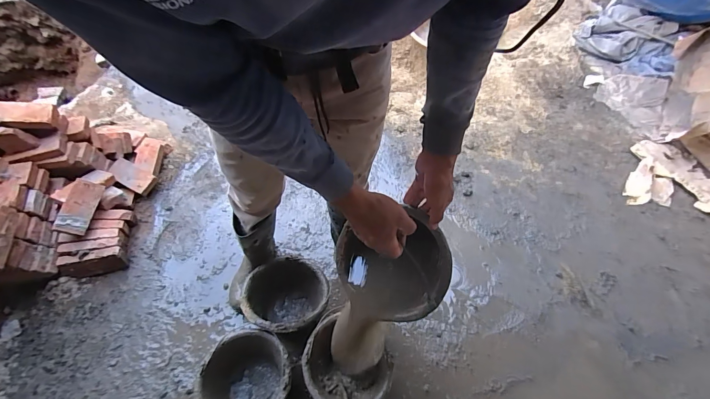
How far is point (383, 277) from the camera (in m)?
0.736
